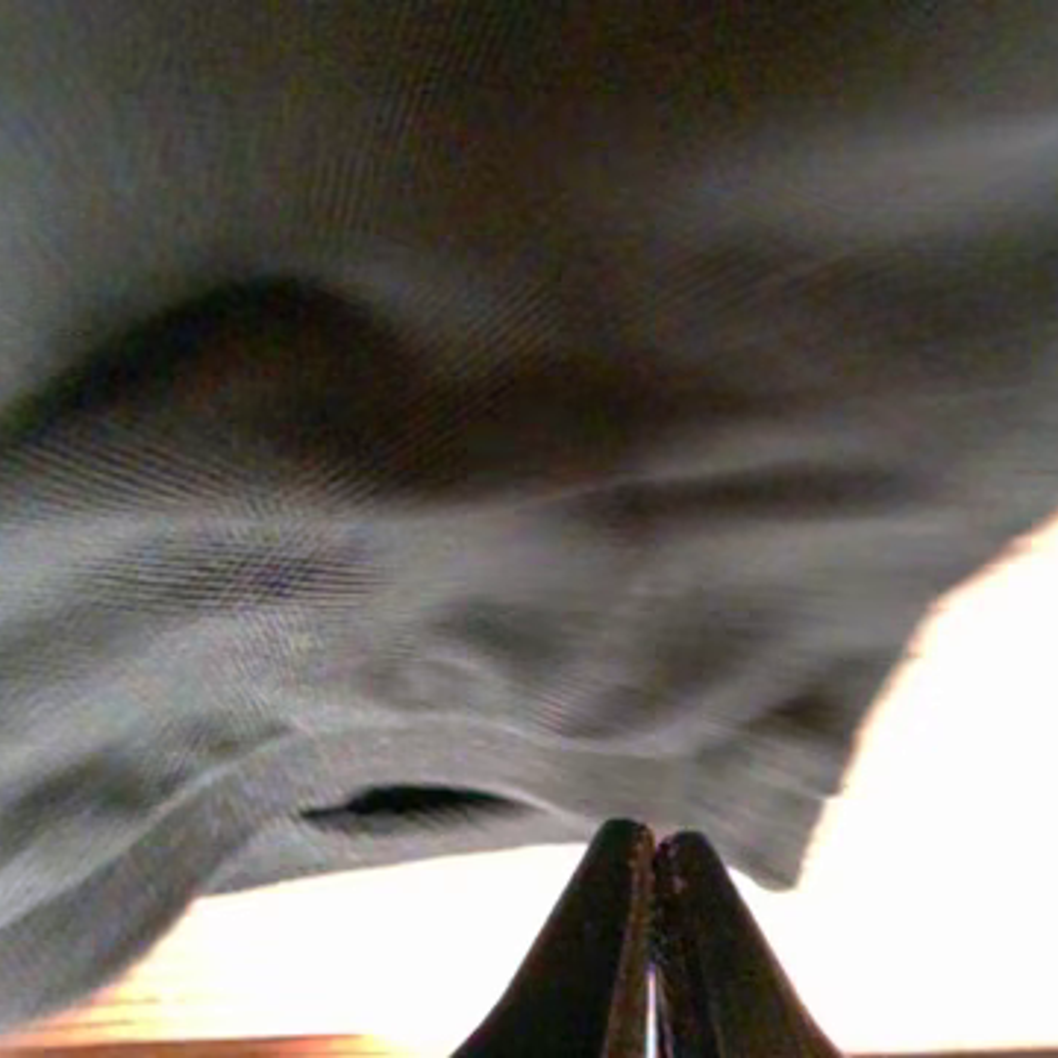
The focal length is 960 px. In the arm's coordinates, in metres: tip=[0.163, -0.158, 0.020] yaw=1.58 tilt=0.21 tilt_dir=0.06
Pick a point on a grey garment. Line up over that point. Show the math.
Grey garment: at (404, 392)
Spot straight below the gripper: (650, 686)
Gap right in the image: about -0.024 m
Gap up in the image: about 0.039 m
Image right, in the arm's axes = (cos(yaw), sin(yaw)) = (cos(1.58), sin(1.58)) = (-0.009, 1.000)
Image up, in the arm's axes = (-sin(yaw), cos(yaw)) = (-1.000, -0.009)
Move = gap right * image right + gap up * image up = -0.024 * (-0.009, 1.000) + 0.039 * (-1.000, -0.009) = (-0.039, -0.024) m
Target = tip + move = (0.163, -0.158) + (-0.039, -0.024) = (0.124, -0.182) m
Length of the move = sqrt((-0.039)^2 + (-0.024)^2) = 0.046 m
Lined up before moving (within 0.02 m)? 0.046 >= 0.02, so no
